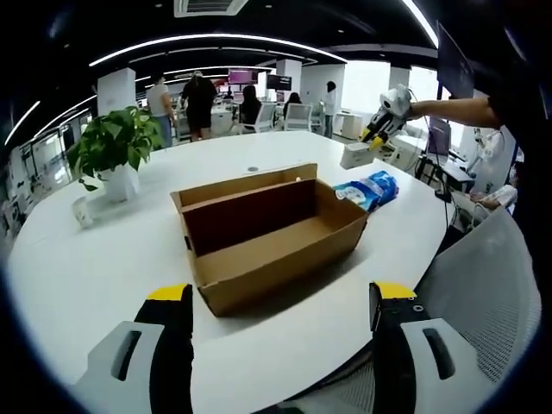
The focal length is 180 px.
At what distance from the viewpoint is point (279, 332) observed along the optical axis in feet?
0.688

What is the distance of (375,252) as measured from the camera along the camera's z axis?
1.126 ft

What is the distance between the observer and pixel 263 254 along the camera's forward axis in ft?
1.073

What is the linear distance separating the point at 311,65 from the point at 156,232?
25.081 feet

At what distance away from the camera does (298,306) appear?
0.809 feet

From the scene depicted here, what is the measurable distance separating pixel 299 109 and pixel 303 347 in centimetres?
324.5

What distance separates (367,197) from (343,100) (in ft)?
19.683

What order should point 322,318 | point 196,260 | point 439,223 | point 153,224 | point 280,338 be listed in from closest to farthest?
point 280,338 → point 322,318 → point 196,260 → point 153,224 → point 439,223

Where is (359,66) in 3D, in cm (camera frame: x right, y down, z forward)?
(240.2, -438.6, 413.3)

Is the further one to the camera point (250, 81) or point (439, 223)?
point (250, 81)

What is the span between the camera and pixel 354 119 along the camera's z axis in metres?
4.296

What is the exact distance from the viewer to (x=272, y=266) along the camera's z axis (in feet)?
0.698

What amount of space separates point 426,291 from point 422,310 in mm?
307

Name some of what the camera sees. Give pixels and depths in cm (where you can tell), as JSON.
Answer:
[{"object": "grey mesh chair", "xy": [483, 293]}, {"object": "potted plant", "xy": [114, 151]}, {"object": "small cup", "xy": [83, 212]}, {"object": "white pack", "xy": [355, 155], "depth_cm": 43.4}, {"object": "blue pack", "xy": [369, 190], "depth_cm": 49.3}, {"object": "brown shoe box", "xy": [267, 237], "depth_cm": 36.6}]

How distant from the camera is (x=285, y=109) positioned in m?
2.856

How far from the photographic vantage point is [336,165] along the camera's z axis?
0.745 metres

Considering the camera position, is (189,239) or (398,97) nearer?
(189,239)

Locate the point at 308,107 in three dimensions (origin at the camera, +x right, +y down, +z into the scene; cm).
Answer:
(44.6, -173.4, 286.1)
